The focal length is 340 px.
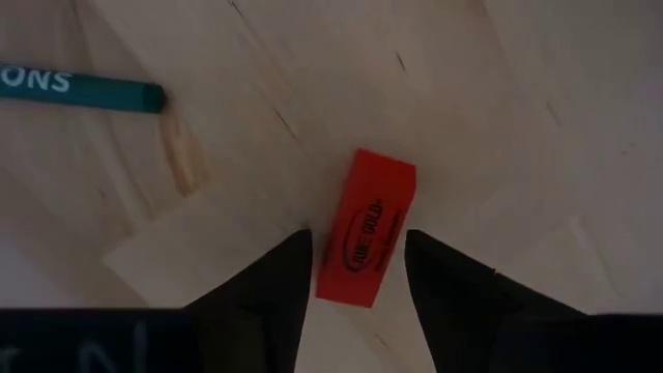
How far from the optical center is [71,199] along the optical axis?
88mm

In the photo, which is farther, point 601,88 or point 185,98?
point 601,88

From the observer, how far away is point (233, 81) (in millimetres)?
89

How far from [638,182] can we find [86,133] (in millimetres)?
183

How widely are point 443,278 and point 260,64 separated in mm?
71

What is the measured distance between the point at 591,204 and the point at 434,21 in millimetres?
90

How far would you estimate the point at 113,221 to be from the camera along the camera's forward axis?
91mm

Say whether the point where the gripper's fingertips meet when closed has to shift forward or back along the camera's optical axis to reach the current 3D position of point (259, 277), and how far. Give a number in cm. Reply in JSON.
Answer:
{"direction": "back", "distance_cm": 3.8}

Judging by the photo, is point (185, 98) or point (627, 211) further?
point (627, 211)

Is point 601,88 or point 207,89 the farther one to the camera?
point 601,88

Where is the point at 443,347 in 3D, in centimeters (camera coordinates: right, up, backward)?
(2.6, -3.8, -7.9)

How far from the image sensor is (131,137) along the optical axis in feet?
0.286

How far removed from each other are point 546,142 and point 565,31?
35 mm

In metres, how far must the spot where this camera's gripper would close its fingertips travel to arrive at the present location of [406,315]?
0.031

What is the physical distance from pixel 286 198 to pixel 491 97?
0.071m

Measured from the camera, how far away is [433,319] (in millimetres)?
84

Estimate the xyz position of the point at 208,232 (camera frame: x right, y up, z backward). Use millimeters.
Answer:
(-36, -13, -97)

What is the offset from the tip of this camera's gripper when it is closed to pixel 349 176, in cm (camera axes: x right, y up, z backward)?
(-0.5, 2.3, 1.1)

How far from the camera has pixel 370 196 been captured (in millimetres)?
99

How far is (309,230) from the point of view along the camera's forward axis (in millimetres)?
102

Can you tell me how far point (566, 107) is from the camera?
0.363 ft

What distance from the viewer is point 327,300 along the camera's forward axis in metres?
0.111

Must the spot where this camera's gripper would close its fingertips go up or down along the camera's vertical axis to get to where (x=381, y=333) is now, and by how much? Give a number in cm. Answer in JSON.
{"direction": "down", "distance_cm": 3.2}

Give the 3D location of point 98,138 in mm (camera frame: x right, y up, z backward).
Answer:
(-60, 13, -86)

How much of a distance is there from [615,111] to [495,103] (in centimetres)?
4.8
